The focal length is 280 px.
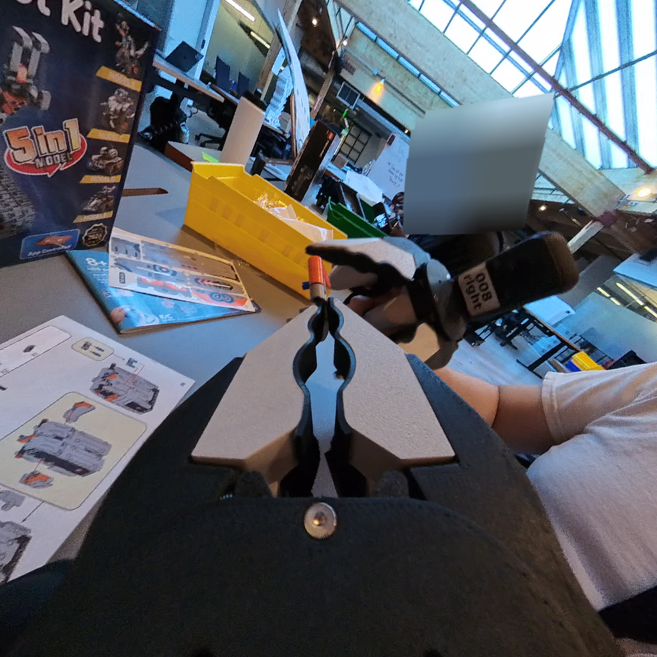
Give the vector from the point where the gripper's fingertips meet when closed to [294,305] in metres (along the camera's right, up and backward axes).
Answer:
(-0.059, 0.026, -0.335)

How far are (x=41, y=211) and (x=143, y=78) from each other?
150 mm

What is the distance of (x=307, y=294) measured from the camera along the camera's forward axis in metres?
0.528

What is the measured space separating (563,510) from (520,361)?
18.510ft

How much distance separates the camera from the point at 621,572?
209 mm

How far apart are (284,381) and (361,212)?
113.3 centimetres

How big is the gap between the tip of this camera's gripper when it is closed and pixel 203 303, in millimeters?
257

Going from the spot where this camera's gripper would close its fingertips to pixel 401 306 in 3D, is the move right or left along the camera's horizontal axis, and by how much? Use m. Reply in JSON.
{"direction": "right", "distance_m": 0.061}

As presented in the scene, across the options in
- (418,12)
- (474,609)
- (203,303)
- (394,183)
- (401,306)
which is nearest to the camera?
(474,609)

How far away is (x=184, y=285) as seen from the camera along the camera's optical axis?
35.9 centimetres

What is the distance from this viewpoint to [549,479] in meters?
0.281

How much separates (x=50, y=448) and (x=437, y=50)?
22.504 feet

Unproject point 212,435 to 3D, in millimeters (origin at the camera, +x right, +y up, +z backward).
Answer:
(-29, -27, -70)

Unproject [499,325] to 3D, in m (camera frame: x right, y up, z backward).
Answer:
(2.794, 0.048, -4.506)

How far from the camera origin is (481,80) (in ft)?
15.512

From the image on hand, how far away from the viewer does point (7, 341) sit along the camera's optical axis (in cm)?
20.5

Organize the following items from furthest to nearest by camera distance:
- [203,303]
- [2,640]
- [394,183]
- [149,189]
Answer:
[394,183], [149,189], [203,303], [2,640]

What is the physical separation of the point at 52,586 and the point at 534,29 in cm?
790.7

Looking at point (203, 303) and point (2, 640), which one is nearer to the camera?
point (2, 640)

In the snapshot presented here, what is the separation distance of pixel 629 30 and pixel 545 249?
744.0 cm

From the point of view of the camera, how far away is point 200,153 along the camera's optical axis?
0.817 meters

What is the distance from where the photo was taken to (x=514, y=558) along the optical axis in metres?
0.045

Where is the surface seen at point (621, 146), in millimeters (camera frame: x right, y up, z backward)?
(5099, 3160, -4790)

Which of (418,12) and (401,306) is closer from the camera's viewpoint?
(401,306)

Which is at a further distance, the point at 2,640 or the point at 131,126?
the point at 131,126

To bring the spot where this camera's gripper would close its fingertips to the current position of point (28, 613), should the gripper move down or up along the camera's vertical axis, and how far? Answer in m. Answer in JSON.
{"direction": "down", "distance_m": 0.119}

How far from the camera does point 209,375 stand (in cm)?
28.1
